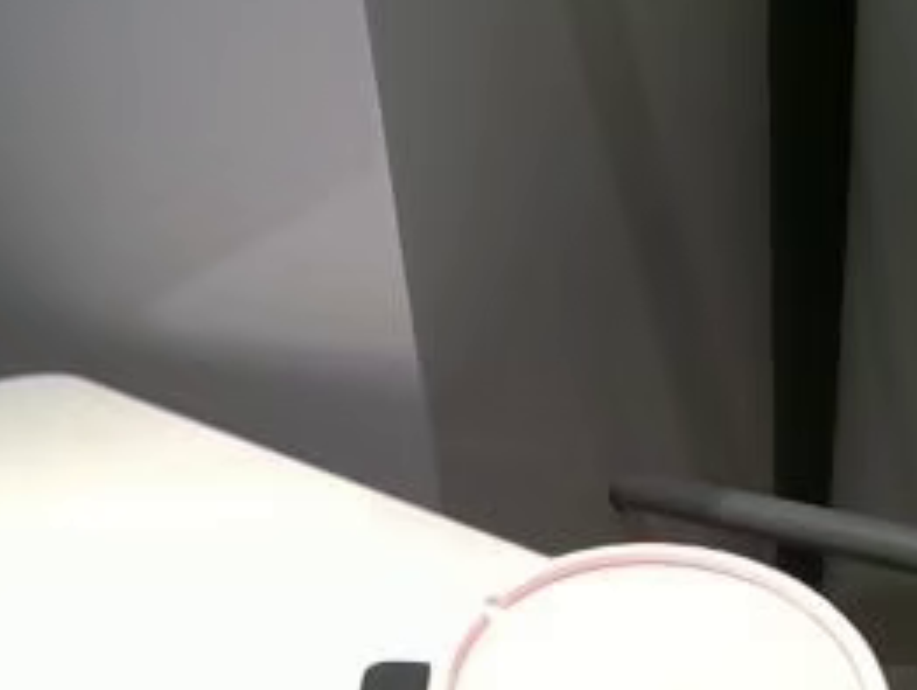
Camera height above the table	11.3 in
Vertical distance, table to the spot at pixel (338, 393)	0.0 in
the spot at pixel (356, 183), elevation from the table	4.3 in
